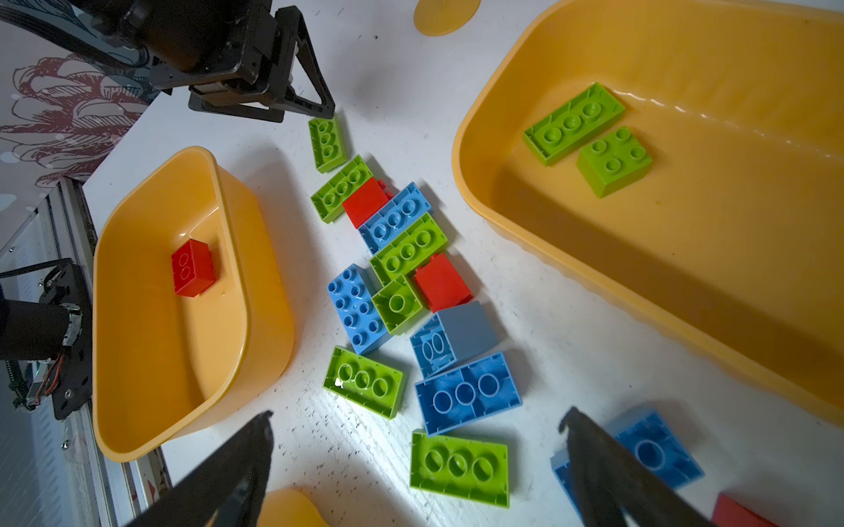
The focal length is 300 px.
**If the blue lego located at <409, 205> were mistakenly moved to exactly where the green lego located at <593, 110> is, would it shift to the right or left?**
right

**Sweeping the blue lego located at <409, 205> closer to the green lego located at <593, 110>: fingers go on which side of the blue lego located at <409, 205>, right or left, in the camera view?**
left

